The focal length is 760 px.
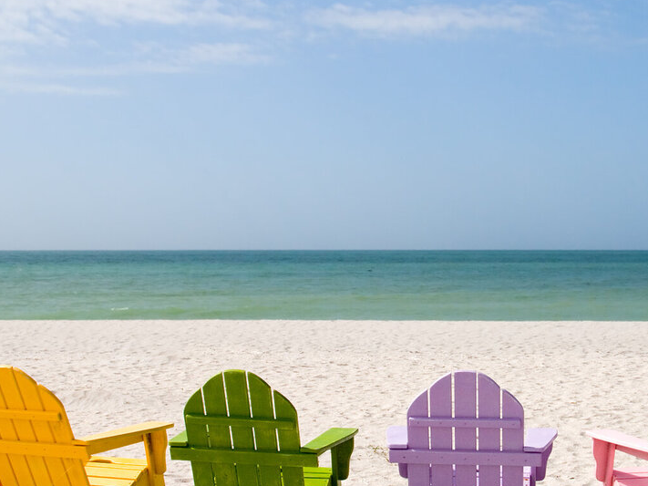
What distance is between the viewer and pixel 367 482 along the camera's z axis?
194 inches

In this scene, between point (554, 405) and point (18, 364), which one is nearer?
point (554, 405)

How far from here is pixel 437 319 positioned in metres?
19.3

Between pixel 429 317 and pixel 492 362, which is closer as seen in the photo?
pixel 492 362

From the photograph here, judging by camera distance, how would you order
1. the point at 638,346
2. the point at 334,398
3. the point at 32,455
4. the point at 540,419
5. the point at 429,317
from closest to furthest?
the point at 32,455, the point at 540,419, the point at 334,398, the point at 638,346, the point at 429,317

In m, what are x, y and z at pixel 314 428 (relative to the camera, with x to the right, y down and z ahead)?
(-0.07, 1.61, 6.60)

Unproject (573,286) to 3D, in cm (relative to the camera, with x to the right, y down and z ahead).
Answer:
(1148, 202, 3372)

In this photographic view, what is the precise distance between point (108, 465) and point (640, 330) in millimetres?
12028

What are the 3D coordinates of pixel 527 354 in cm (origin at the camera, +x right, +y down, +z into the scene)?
(298, 164, 1081)

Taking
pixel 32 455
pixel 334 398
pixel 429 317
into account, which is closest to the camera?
pixel 32 455

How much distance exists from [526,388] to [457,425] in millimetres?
5031

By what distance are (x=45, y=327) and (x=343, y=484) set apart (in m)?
12.4

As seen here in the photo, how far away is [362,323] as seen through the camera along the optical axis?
1646 cm

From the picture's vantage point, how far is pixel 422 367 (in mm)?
9621

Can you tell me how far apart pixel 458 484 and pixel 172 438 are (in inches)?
53.1

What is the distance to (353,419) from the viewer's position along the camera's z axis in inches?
268

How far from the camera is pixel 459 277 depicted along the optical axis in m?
42.6

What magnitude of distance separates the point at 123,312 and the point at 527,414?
1732 cm

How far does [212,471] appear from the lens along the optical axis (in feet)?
11.7

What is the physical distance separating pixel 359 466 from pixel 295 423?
80.5 inches

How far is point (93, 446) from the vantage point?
12.1ft

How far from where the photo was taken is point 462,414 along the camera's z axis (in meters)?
3.34

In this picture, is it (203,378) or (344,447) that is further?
(203,378)
